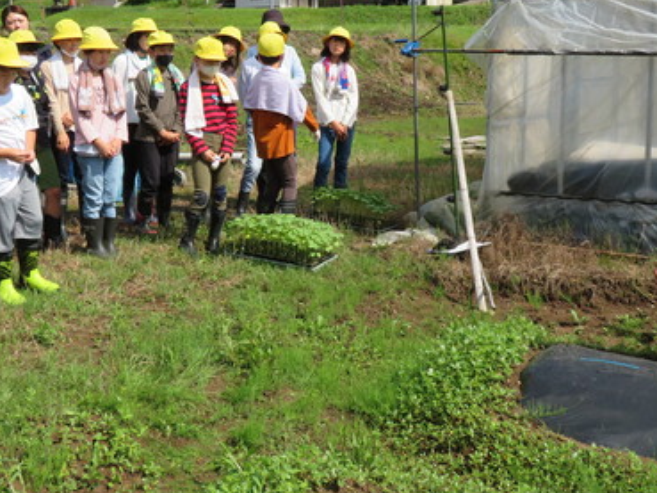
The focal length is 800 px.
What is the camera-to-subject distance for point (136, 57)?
7.82m

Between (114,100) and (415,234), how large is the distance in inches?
130

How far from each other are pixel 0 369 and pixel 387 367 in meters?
2.42

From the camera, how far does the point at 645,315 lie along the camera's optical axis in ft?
20.8

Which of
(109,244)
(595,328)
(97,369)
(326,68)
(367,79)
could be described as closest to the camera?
(97,369)

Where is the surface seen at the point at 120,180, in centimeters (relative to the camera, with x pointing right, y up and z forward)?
(-187, 59, 709)

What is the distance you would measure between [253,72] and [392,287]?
2.70 m

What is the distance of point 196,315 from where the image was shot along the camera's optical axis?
606 centimetres

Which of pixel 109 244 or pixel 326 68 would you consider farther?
pixel 326 68

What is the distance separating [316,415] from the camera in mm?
4717

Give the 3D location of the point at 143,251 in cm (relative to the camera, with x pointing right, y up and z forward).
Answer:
(-172, -4, 737)

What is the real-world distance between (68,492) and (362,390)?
1.83 metres

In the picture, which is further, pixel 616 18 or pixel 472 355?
pixel 616 18

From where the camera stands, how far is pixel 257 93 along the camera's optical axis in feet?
25.3

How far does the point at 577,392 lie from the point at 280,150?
13.1ft

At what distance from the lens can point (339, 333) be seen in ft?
19.3

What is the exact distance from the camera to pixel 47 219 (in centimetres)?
733

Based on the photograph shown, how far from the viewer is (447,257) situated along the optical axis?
7335 mm

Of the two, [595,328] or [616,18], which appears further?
[616,18]

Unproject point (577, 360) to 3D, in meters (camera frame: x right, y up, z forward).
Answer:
(1.56, -0.70, 5.14)

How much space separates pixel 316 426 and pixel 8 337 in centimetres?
228

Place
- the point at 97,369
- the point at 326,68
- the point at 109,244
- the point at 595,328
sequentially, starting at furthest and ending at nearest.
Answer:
the point at 326,68 > the point at 109,244 > the point at 595,328 > the point at 97,369

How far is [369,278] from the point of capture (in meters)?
6.98
